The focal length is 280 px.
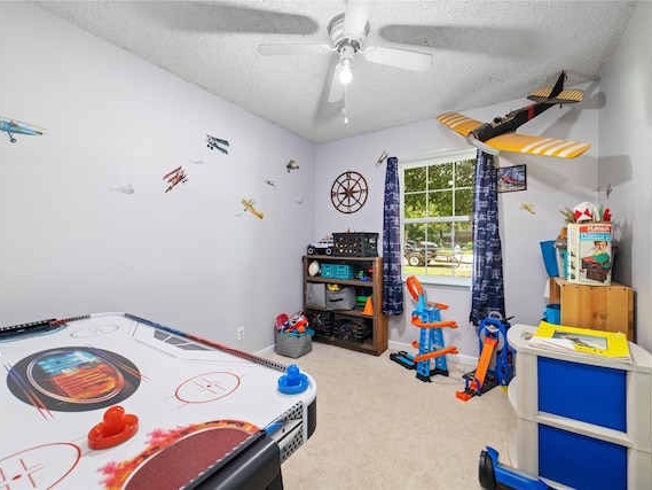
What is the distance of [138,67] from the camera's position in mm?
2032

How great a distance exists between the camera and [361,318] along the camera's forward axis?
3230mm

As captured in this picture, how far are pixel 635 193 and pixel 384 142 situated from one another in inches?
85.6

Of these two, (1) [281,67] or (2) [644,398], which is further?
(1) [281,67]

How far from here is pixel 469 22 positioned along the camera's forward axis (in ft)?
5.56

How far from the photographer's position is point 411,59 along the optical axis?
1.58m

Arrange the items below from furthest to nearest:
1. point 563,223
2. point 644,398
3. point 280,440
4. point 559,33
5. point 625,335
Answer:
1. point 563,223
2. point 559,33
3. point 625,335
4. point 644,398
5. point 280,440

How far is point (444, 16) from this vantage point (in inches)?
65.1

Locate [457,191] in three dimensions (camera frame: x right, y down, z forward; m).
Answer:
(1.40, -0.57, 2.99)

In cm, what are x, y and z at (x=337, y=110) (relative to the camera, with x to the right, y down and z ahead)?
(11, -132, 279)

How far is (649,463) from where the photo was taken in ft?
3.75

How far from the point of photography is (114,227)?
1894 mm

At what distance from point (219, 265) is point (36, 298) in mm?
1198

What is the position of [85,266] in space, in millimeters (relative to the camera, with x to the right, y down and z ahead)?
(-1499, 135, 1763)

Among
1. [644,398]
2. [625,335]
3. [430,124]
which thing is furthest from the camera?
[430,124]

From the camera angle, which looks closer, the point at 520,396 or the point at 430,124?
the point at 520,396

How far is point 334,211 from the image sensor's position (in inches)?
143

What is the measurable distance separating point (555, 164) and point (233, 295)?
10.2 ft

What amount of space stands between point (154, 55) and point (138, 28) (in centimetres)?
26

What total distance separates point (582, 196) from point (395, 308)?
187 centimetres

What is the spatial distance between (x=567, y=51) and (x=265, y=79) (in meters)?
2.18

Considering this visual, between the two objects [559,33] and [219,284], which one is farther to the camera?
[219,284]

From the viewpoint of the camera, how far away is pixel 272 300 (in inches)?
123
